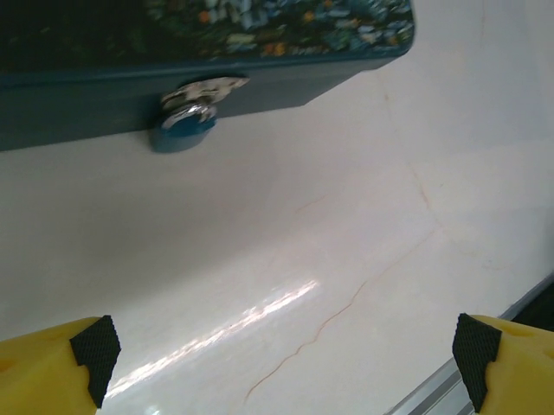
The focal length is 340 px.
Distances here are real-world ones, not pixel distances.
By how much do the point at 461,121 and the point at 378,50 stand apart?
177 millimetres

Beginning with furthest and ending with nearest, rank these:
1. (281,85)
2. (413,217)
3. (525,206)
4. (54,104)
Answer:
(525,206), (413,217), (281,85), (54,104)

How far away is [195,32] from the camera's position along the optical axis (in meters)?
0.093

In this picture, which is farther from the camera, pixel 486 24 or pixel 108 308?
pixel 486 24

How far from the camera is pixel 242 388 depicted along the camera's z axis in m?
0.174

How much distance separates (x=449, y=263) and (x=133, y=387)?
0.724 ft

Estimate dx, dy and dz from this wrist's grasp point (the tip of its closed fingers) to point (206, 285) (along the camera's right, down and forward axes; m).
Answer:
(-0.036, 0.004, 0.074)

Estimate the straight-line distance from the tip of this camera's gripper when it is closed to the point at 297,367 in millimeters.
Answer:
110

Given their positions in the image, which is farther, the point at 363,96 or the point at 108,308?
the point at 363,96

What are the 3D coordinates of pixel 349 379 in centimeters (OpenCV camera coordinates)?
(4.4, 10.5, 20.5)

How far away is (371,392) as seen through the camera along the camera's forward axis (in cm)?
21.3

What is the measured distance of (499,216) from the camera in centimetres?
28.3

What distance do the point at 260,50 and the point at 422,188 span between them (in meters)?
0.179

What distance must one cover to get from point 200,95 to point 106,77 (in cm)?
3.4

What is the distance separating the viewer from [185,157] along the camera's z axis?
0.165 meters

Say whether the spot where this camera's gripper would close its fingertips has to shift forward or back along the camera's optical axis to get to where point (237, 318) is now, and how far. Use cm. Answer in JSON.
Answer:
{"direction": "forward", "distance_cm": 8.1}

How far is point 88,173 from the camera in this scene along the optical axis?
0.477 feet

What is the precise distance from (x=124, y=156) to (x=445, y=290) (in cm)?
23.0

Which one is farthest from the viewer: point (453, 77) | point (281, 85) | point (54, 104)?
point (453, 77)

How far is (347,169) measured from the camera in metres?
0.210

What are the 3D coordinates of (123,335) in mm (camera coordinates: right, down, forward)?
(-68, 57, 149)

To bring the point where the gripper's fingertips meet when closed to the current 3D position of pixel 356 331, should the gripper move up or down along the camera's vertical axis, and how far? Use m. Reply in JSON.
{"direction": "down", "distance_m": 0.042}

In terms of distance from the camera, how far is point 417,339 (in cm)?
23.3

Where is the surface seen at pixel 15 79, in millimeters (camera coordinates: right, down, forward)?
(-58, -28, 74)

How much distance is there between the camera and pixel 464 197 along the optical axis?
262mm

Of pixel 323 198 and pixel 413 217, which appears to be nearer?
pixel 323 198

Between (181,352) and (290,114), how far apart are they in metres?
0.136
